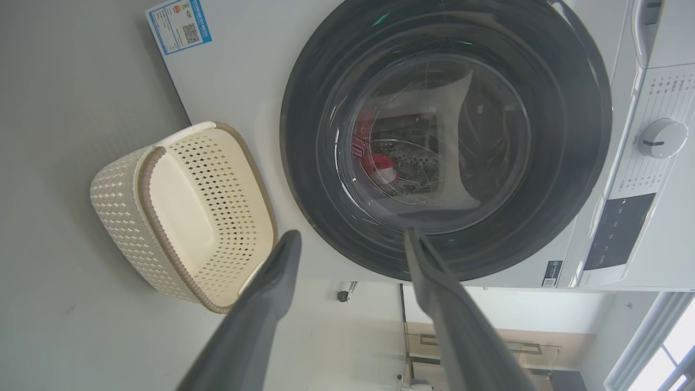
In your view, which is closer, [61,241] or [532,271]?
[61,241]

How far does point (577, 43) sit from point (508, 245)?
0.27 metres

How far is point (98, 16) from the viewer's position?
37.2 cm

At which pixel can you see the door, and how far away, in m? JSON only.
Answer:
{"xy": [303, 135], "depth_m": 0.397}

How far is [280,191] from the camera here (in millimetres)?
486

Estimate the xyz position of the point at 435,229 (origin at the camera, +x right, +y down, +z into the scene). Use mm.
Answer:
(153, 67, 454)

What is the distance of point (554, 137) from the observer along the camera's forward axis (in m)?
0.32

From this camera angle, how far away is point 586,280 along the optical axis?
0.43 metres

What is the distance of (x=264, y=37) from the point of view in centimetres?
36.2

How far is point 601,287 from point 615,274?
31mm

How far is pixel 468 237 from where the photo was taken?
42.9cm

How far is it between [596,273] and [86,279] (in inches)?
30.10

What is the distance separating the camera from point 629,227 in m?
0.38

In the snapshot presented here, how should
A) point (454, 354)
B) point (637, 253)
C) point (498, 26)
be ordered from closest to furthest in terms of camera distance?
point (454, 354), point (498, 26), point (637, 253)

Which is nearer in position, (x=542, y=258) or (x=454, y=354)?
(x=454, y=354)

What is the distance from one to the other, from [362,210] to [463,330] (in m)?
0.40

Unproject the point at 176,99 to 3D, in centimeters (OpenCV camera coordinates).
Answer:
(-28.6, -15.6, 44.5)

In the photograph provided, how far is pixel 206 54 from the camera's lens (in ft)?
1.27
